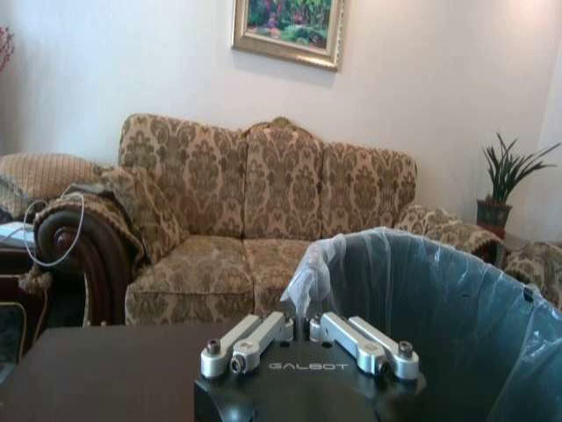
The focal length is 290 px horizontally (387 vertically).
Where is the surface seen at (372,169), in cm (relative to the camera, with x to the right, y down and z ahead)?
(64.9, -24.0, 208.5)

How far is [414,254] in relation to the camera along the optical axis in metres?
0.324

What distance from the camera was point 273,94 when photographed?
217.2cm

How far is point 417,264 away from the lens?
0.323m

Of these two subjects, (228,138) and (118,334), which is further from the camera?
(228,138)

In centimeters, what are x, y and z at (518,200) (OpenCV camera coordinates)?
(236.3, -9.7, 285.1)

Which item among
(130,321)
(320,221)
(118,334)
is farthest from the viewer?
(320,221)

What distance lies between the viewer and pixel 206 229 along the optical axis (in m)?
1.795

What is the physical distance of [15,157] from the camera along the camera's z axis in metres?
1.500

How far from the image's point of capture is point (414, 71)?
2415 millimetres

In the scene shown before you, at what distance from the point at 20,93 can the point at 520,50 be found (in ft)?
13.033

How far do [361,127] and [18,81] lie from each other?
7.792 ft

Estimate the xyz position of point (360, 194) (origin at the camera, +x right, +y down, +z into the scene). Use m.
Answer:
(0.549, -0.099, 2.049)

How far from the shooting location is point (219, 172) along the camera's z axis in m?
1.826

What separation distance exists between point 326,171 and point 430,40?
1346mm

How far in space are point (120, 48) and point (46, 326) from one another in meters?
1.349

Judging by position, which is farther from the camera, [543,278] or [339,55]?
[339,55]

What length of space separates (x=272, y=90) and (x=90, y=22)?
1225 mm

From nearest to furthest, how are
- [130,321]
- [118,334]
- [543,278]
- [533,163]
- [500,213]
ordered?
[118,334] → [130,321] → [543,278] → [500,213] → [533,163]

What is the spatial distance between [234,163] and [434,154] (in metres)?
1.826

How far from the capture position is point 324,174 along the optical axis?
2028 millimetres

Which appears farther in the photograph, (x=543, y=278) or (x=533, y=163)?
(x=533, y=163)

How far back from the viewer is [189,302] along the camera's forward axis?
123.4 cm
